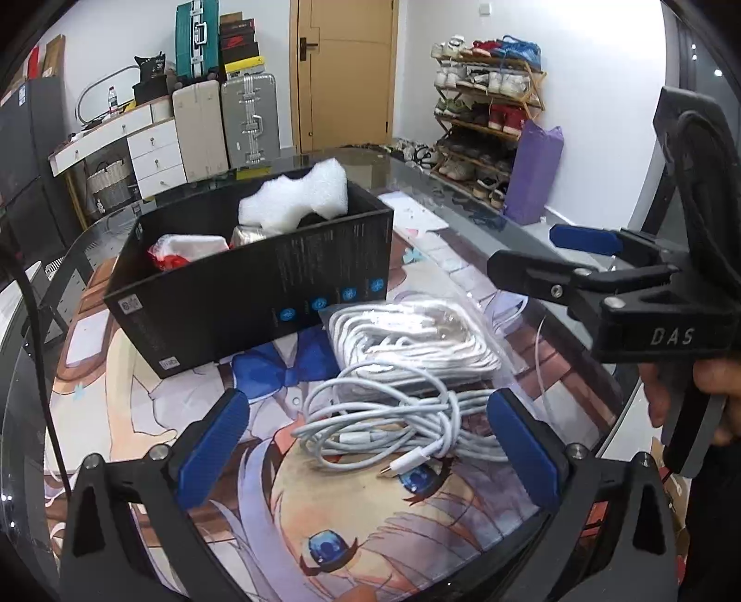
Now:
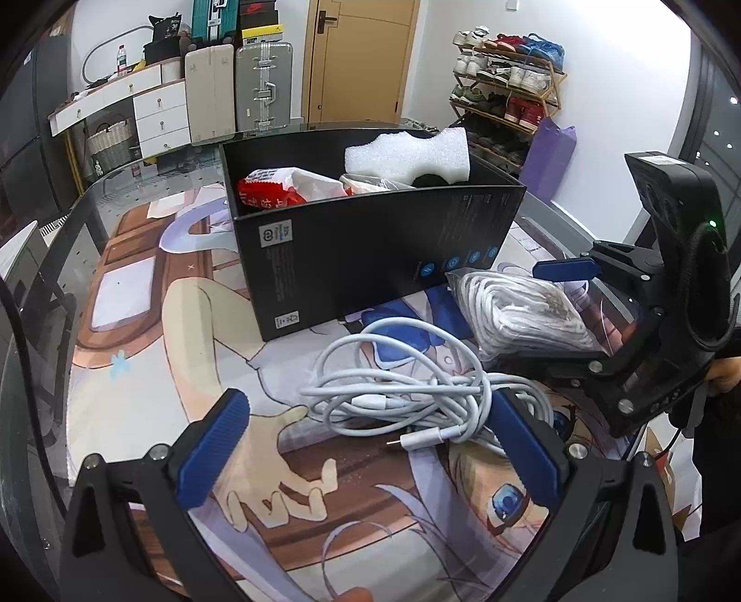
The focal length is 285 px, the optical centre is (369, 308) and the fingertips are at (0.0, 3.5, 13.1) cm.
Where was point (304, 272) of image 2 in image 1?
[165, 328]
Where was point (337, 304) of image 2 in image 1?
[215, 348]
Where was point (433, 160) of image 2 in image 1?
[304, 200]
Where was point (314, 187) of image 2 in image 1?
[196, 249]
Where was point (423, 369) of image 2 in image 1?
[270, 408]
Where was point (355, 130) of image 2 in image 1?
[255, 178]
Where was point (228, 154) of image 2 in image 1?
[143, 224]
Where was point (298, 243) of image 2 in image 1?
[152, 308]
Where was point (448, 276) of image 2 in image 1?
[320, 315]
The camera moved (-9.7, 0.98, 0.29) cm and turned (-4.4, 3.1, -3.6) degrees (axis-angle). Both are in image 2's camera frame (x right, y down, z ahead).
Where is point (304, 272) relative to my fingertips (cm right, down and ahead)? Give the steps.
Same point in image 1: (165, 328)
Lens distortion: too large to triangulate
Estimated depth ≈ 12.4 cm
Right of the camera = (x − centre x) × depth / focal length = (304 − 369) × 12.4 / 285 = -2.8 cm
Down from the camera = (y − centre y) × depth / focal length = (272 − 308) × 12.4 / 285 = -1.6 cm
Offset = (right, down, depth) − fingertips = (-2.8, -1.6, 12.4) − (0.0, 3.5, 13.1) = (-2.8, -5.1, -0.7) cm
Between the fingers? no
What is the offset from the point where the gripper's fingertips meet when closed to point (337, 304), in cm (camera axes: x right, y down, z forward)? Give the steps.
Same point in image 1: (215, 348)
Lens distortion: too large to triangulate
Estimated depth ≈ 15.3 cm
Right of the camera = (x − centre x) × depth / focal length = (337 − 369) × 15.3 / 285 = -1.7 cm
Down from the camera = (y − centre y) × depth / focal length = (304 − 308) × 15.3 / 285 = -0.2 cm
Offset = (right, down, depth) − fingertips = (-1.7, -0.2, 15.3) − (0.0, 3.5, 13.1) = (-1.7, -3.7, 2.2) cm
Between the fingers? no
